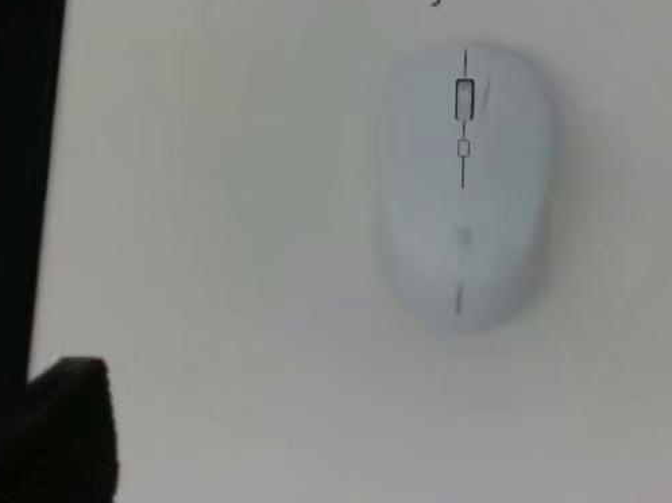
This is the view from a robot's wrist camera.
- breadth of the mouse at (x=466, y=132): 5.7 centimetres
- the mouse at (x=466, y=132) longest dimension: 10.2 centimetres
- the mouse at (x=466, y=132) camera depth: 27.5 centimetres
